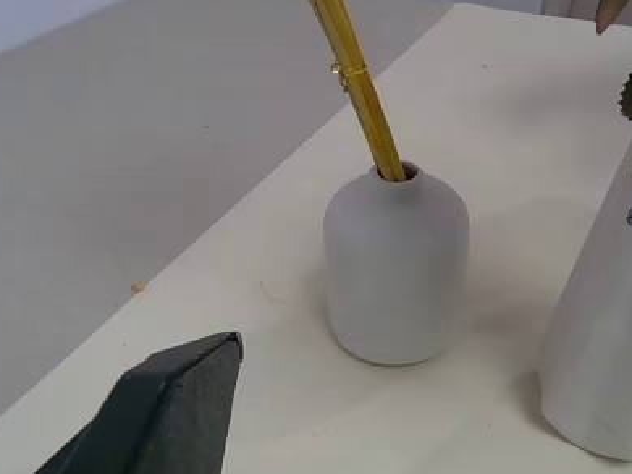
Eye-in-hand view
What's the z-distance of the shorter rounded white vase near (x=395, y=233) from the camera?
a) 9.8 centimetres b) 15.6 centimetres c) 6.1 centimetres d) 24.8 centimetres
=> d) 24.8 centimetres
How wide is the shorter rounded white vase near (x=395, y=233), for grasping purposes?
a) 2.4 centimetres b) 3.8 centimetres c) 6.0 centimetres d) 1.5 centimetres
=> c) 6.0 centimetres
